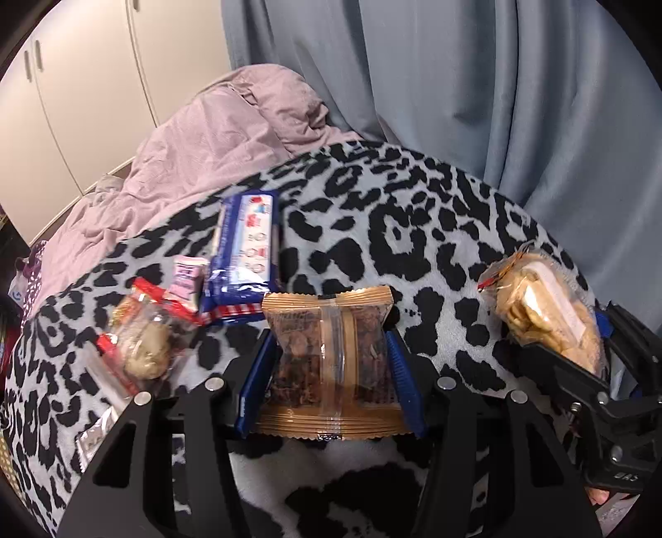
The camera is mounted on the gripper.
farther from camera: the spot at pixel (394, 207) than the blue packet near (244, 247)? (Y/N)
Y
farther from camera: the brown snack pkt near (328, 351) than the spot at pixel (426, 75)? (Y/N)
N
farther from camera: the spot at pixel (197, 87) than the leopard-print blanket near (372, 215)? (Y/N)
Y
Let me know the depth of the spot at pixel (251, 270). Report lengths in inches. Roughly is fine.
6 in
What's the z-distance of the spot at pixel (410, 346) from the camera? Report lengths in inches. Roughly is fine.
5 in
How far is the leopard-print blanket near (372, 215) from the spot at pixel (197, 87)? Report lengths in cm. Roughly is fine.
111 cm
